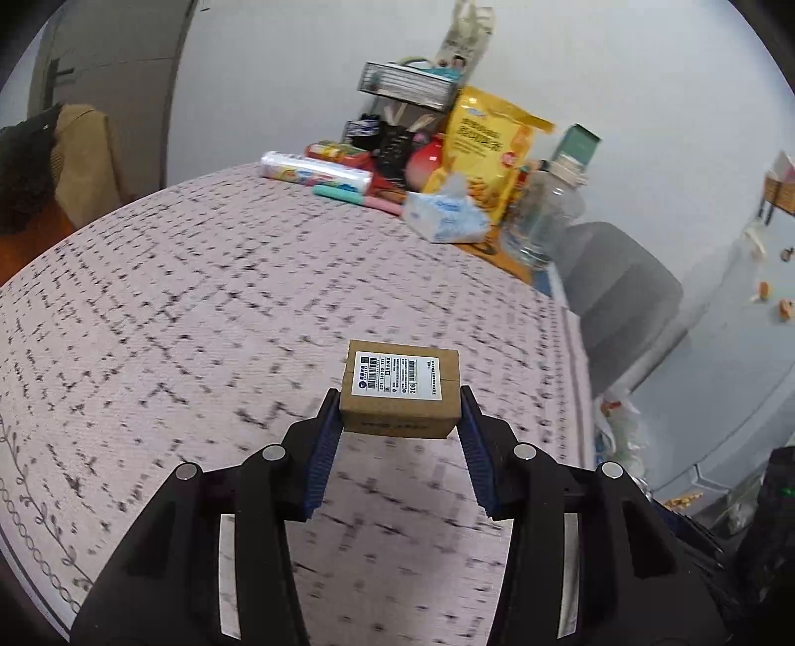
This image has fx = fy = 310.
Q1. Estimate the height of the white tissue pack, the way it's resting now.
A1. 8.8 centimetres

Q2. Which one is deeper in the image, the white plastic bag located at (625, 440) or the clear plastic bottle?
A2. The white plastic bag

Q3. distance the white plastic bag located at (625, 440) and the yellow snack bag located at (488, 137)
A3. 98.4 centimetres

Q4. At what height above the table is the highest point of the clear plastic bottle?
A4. 19.3 centimetres

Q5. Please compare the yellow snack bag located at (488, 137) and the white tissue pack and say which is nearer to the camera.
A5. The white tissue pack

